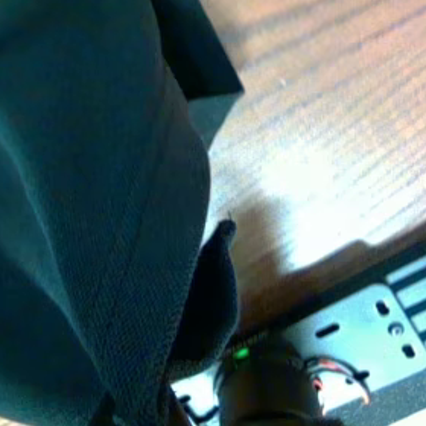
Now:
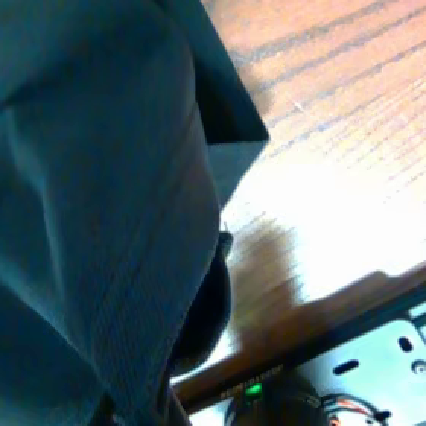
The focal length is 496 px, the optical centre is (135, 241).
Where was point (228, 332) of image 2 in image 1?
hidden
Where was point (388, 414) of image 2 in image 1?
[367, 374]
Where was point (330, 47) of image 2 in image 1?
[313, 25]
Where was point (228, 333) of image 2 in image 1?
hidden
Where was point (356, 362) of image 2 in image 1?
[337, 326]
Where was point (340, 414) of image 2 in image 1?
[321, 375]
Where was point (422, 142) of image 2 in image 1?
[399, 116]
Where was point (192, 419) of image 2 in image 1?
[183, 382]
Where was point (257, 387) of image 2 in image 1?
[245, 350]
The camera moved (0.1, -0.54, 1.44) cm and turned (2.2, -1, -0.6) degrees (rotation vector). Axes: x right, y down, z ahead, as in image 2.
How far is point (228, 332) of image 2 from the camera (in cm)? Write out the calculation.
Match in image 1: hidden, so can't triangulate
Depth by eye: about 32.9 cm
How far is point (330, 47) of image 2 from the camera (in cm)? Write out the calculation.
Match in image 1: (313, 25)
Lens distortion: small
Corrected for the turn = (313, 25) rotated by (-2.2, 1, 0.6) degrees = (322, 48)
Parallax in x = 322 - 330 = -8 px, too small to triangulate
Depth by eye: about 26.6 cm
